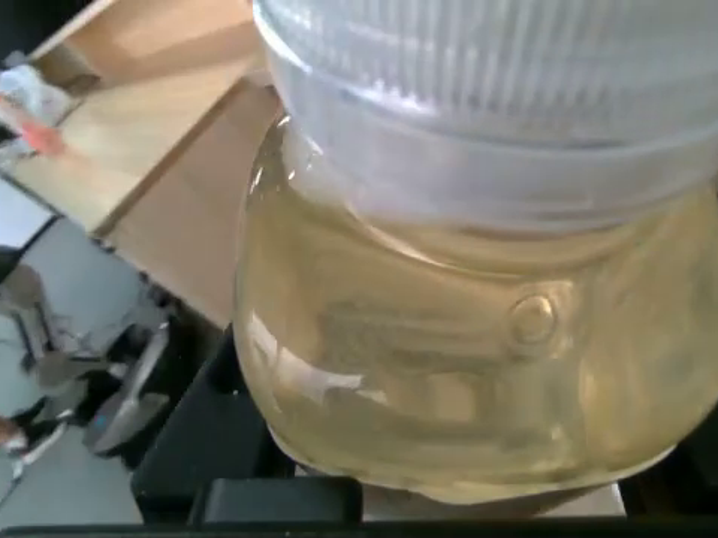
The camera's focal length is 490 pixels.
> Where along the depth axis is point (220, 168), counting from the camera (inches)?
31.0 in.
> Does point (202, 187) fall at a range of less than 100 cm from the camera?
Yep.
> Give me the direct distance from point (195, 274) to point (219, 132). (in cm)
22.7 cm.
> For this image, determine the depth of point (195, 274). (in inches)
31.7 in.
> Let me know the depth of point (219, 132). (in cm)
77.3 cm.
